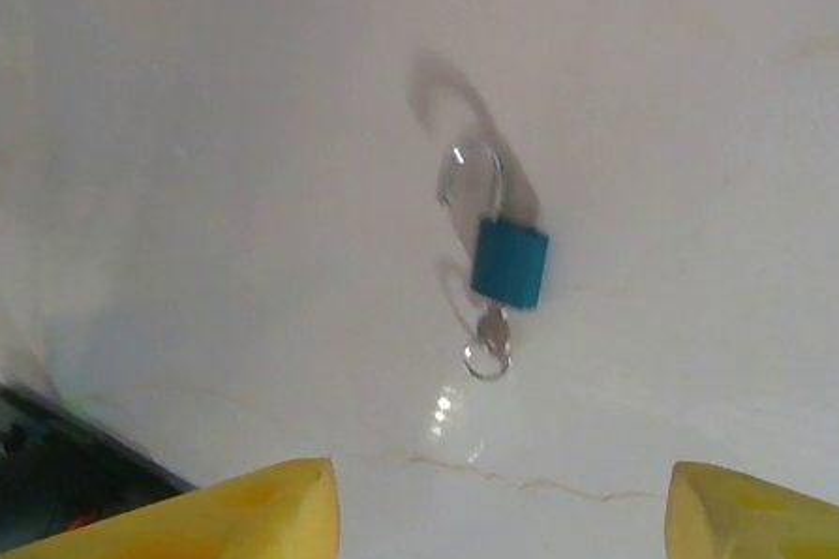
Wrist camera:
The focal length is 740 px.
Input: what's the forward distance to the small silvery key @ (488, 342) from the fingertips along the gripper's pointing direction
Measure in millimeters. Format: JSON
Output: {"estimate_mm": 139}
